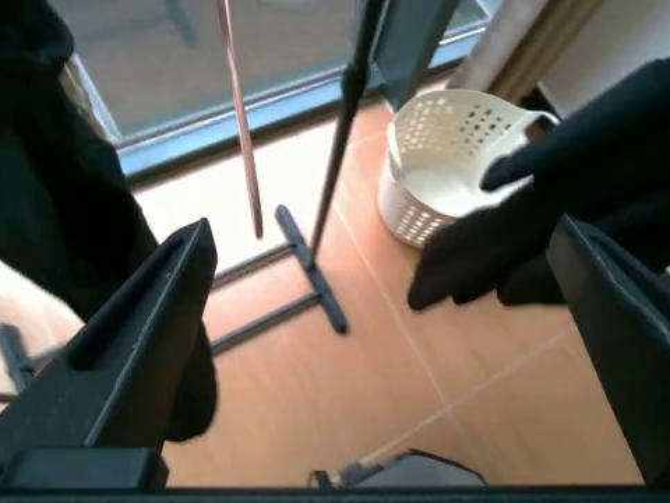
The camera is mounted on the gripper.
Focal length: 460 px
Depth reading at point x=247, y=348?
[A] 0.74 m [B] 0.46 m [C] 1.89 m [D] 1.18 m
[D]
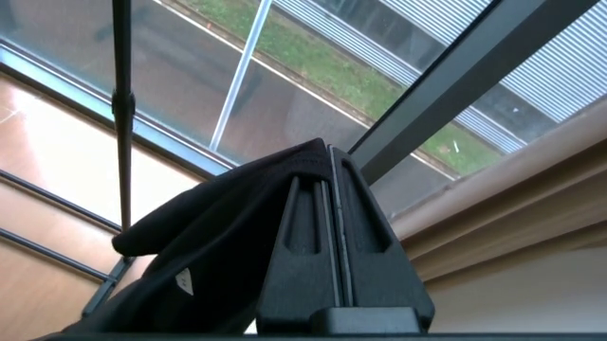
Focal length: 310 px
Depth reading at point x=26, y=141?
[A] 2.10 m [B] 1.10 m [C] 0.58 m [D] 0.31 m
[B]
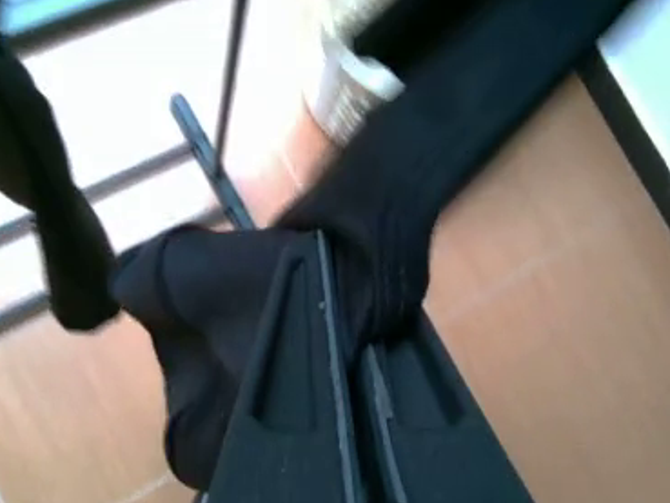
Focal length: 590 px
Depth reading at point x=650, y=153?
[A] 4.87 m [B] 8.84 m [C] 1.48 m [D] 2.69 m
[C]
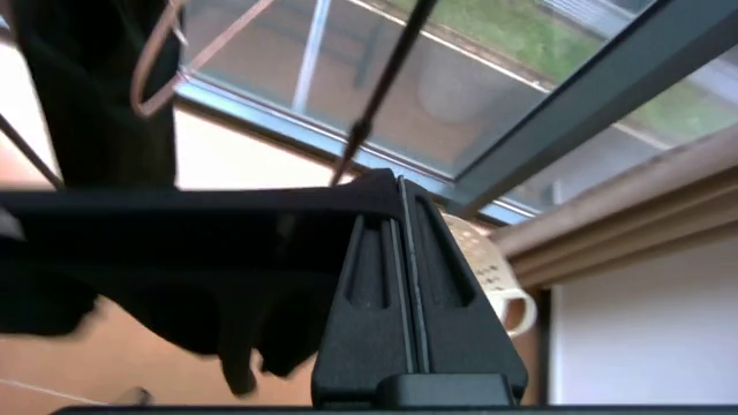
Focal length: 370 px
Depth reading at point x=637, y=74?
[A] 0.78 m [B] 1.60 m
[A]
